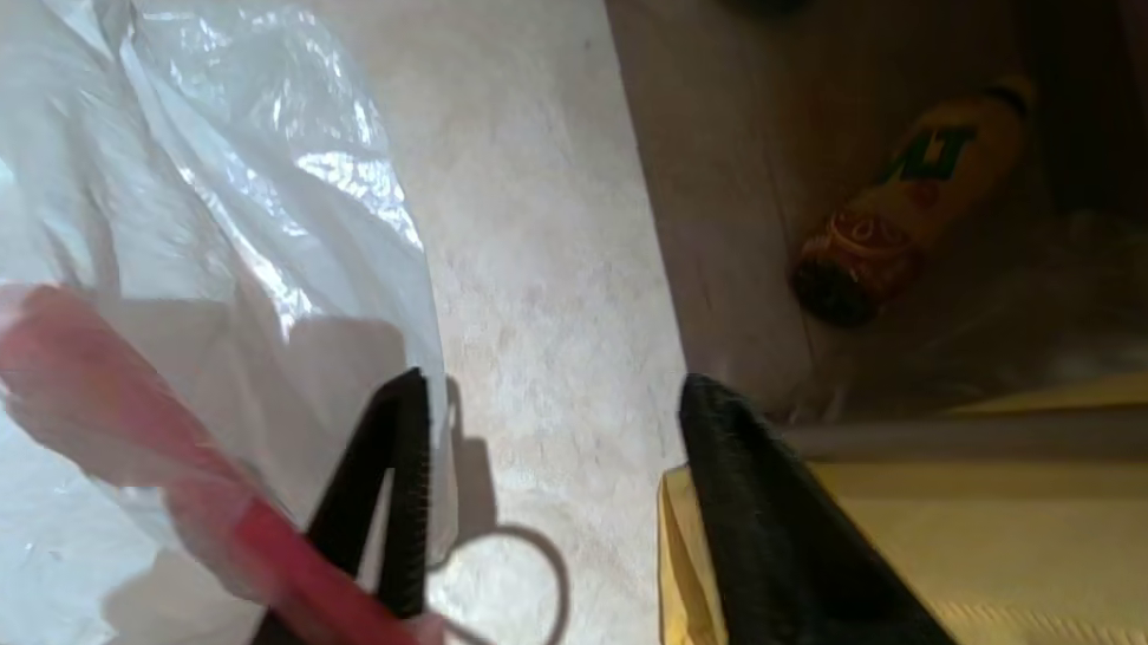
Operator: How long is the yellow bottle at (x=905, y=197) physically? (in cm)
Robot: 19.9 centimetres
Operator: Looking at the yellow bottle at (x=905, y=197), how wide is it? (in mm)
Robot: 53 millimetres
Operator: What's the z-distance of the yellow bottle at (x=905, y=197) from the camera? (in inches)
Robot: 17.1 inches
